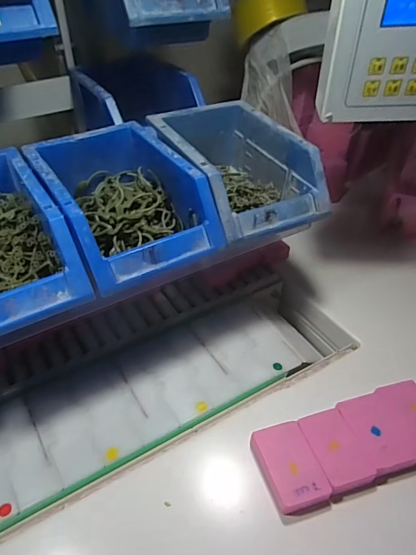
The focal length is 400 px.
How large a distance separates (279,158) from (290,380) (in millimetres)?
236

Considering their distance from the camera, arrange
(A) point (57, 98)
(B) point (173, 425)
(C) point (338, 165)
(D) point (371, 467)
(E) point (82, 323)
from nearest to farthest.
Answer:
(D) point (371, 467) < (B) point (173, 425) < (E) point (82, 323) < (A) point (57, 98) < (C) point (338, 165)

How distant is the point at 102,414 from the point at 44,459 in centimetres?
6.4

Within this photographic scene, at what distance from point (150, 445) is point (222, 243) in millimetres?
198

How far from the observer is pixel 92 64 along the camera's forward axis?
1.917ft

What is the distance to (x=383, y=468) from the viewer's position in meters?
0.329

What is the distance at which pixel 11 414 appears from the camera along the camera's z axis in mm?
371

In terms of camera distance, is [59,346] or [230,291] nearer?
[59,346]

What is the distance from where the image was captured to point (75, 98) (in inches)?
22.99

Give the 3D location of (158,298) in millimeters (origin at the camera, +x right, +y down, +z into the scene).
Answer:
(-64, 30, 507)

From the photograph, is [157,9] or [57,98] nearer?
[157,9]

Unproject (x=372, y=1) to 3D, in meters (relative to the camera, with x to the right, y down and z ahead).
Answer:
(0.126, -0.209, 0.342)

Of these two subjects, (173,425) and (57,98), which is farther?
(57,98)

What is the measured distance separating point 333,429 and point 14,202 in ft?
1.159

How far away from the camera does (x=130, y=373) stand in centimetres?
40.9

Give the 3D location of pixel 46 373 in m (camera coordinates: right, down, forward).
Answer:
(-0.178, 0.106, 0.422)

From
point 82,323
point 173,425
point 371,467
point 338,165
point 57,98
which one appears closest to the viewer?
point 371,467

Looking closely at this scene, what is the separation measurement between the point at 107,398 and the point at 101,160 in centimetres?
25.1

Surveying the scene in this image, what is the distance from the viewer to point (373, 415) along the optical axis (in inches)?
14.46

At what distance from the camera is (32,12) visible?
1.260ft

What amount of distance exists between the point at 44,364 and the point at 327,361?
0.317 meters

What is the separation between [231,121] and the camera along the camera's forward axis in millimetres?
493

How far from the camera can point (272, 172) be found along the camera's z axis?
45.9 cm
